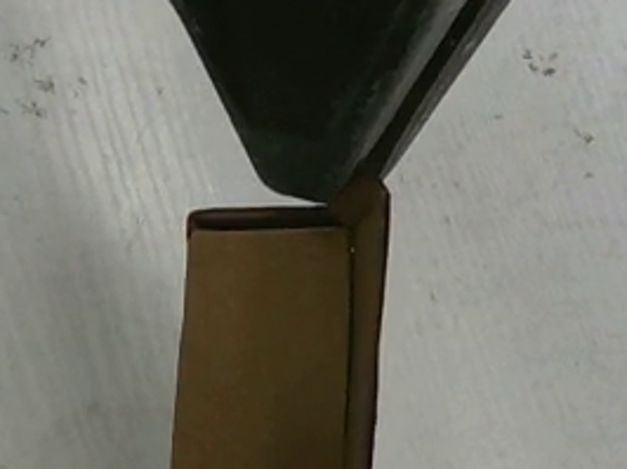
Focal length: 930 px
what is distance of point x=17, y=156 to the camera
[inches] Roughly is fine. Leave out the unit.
9
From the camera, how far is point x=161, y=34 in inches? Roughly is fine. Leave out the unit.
10
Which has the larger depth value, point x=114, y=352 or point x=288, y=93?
point x=114, y=352
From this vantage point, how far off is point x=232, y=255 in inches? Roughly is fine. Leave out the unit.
5
